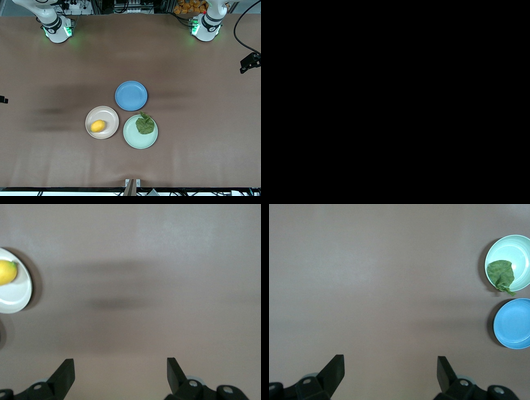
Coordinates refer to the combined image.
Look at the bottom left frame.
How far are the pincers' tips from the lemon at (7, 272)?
17.5 inches.

